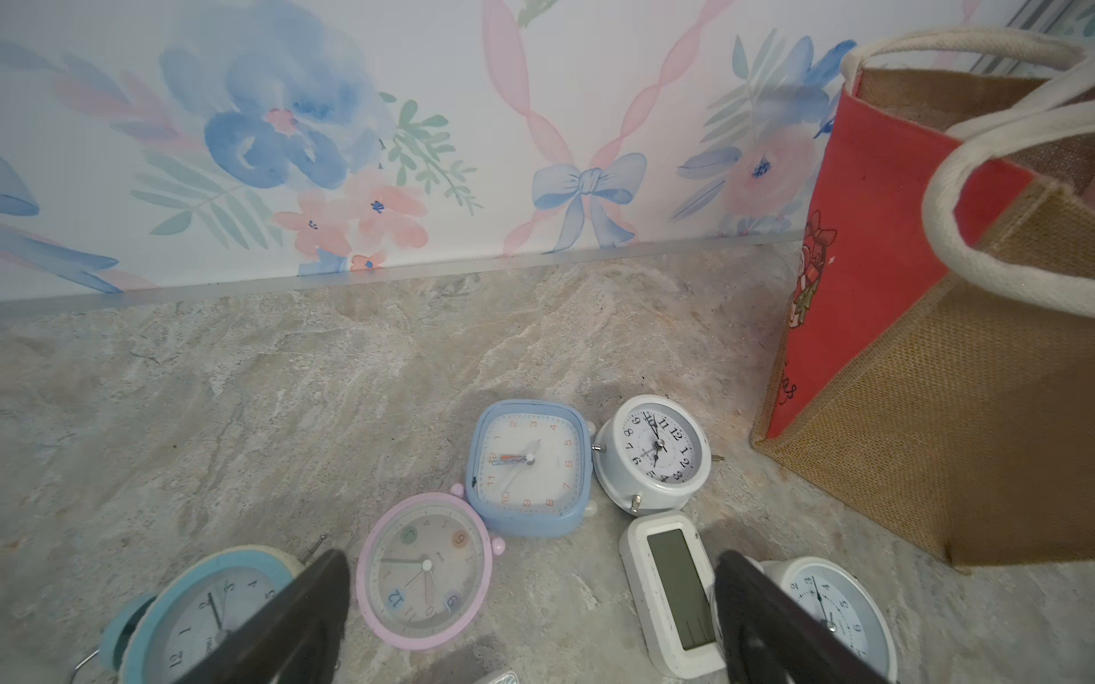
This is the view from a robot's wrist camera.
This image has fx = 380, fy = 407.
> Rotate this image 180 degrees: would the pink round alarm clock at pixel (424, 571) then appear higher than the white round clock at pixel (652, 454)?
Yes.
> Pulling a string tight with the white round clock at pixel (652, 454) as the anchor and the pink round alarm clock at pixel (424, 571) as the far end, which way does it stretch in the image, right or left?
Left.
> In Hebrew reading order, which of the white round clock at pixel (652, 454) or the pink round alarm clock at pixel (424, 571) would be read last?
The pink round alarm clock.
